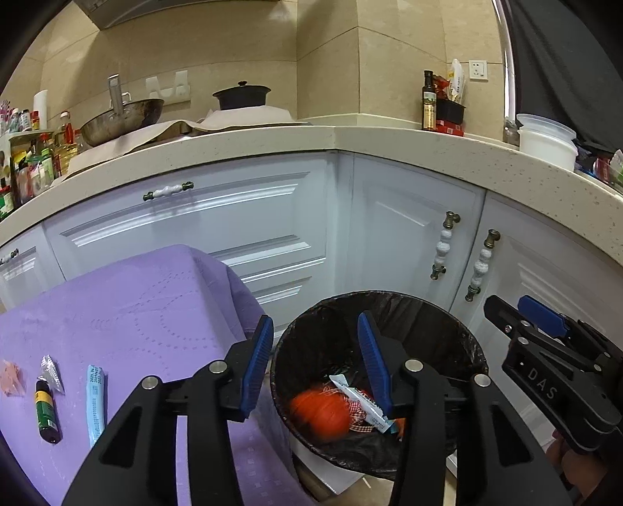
[request] What's the spatial distance between the speckled counter at x=448, y=152 and the purple cloth at x=128, y=311?
[reply] ~46.0 cm
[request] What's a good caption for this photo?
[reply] Black grippers with blue pads work in a kitchen with white cabinets and a curved countertop.
[request] Which is closest to the camera between the speckled counter at x=448, y=152 and the purple cloth at x=128, y=311?
[reply] the purple cloth
[request] Find the distance between the point at x=204, y=380 and the point at x=270, y=443.
[reply] ~10.9 cm
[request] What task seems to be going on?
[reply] Small items seem to be getting cleared from a table into a lined trash bin.
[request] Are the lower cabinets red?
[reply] No, the lower cabinets are white.
